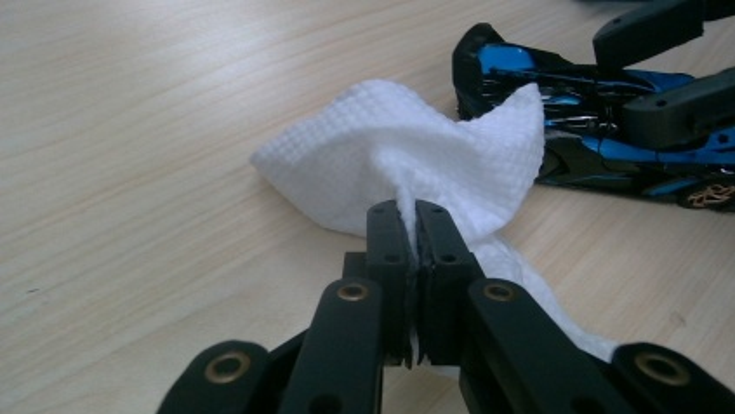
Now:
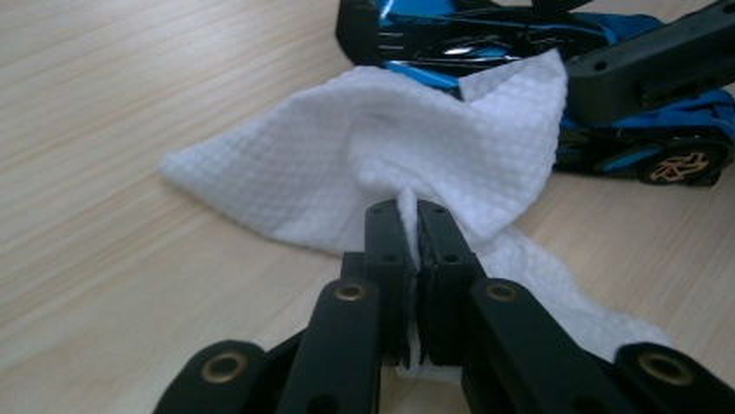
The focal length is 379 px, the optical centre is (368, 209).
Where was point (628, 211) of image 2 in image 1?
[667, 228]
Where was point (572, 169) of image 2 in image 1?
[623, 193]
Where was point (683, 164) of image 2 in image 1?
[714, 194]
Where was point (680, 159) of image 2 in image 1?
[712, 189]
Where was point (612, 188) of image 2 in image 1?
[654, 209]
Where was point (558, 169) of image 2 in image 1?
[612, 191]
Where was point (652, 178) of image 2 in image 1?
[688, 203]
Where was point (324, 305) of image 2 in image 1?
on the gripper
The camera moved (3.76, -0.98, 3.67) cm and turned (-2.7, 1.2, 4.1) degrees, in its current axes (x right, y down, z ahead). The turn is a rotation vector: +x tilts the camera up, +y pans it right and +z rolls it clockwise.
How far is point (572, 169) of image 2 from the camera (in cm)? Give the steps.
Match in image 1: (623, 193)
Lens distortion: small
With the camera's turn undone = (623, 193) rotated by (2.7, -1.2, -4.1) degrees = (610, 158)
Parallax in x = 610 − 572 = 38 px
Pixels from centre = 610 − 368 = 242 px
Depth = (focal length × move right − pixels from centre × move ahead) ÷ parallax = (379 × 3.76 − 242 × 3.67) ÷ 38 = (1425.04 − 888.14) ÷ 38 = 536.9 ÷ 38 = 14.1 cm
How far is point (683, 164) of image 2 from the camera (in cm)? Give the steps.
Match in image 1: (714, 194)
Lens distortion: small
With the camera's turn undone = (714, 194) rotated by (2.7, -1.2, -4.1) degrees = (699, 152)
Parallax in x = 699 − 683 = 16 px
Pixels from centre = 699 − 368 = 331 px
Depth = (focal length × move right − pixels from centre × move ahead) ÷ parallax = (379 × 3.76 − 331 × 3.67) ÷ 16 = (1425.04 − 1214.77) ÷ 16 = 210.27 ÷ 16 = 13.1 cm
